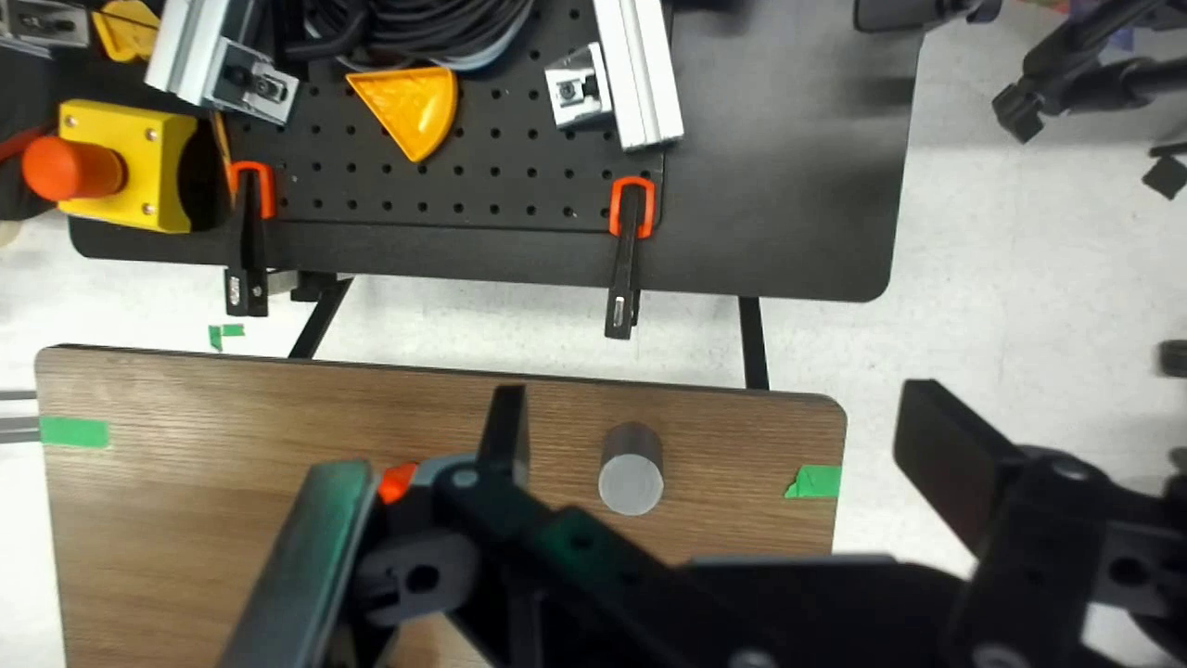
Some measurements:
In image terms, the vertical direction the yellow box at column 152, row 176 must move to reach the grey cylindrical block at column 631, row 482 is down.
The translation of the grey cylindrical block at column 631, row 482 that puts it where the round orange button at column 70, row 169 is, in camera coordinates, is 36 centimeters to the left, 20 centimeters up and 1 centimeter back.
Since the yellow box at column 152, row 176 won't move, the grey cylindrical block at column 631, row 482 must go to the left in the image to meet it.
